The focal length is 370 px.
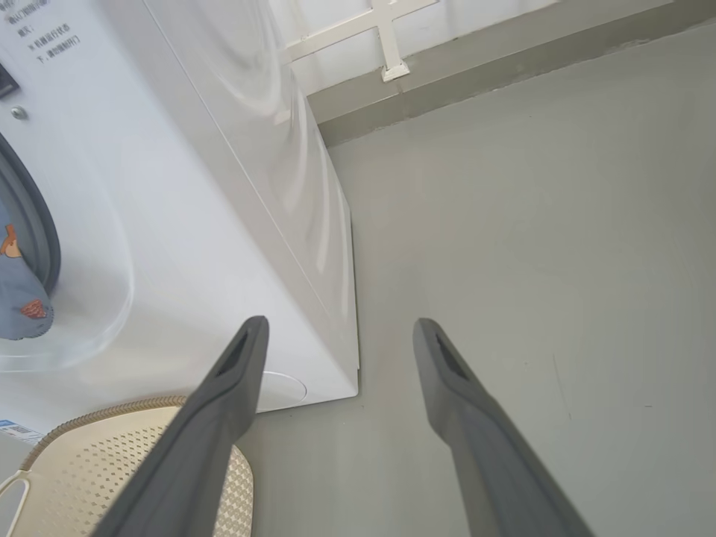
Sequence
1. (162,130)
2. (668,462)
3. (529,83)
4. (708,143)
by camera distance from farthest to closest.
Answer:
(529,83)
(708,143)
(668,462)
(162,130)

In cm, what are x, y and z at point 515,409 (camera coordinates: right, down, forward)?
(16.4, 14.7, 39.2)

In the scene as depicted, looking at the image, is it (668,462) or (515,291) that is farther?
(515,291)

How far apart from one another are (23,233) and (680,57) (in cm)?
108.2

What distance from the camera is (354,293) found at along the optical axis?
1.893 feet

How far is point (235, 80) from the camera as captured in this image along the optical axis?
0.301m

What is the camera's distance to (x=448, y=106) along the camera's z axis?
874 mm

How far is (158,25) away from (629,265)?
1.758 feet

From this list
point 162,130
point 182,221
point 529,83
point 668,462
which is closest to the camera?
point 162,130

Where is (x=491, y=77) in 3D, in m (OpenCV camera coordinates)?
(0.303, -0.436, 0.844)

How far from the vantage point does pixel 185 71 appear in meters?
0.223

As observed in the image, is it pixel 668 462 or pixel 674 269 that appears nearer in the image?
pixel 668 462

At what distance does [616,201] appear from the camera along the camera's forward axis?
53.5 cm

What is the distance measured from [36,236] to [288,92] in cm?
33.4

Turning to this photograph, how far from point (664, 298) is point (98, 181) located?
557 mm

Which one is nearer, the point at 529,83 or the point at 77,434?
the point at 77,434

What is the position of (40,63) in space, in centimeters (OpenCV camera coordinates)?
(-16.8, -11.0, 17.3)

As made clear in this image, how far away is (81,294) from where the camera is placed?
0.319 m

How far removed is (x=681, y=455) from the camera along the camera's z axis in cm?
32.2

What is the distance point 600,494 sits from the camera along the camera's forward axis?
32.2cm

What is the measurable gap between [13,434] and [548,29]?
1292 millimetres

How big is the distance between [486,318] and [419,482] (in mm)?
212

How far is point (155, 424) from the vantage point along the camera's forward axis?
414mm
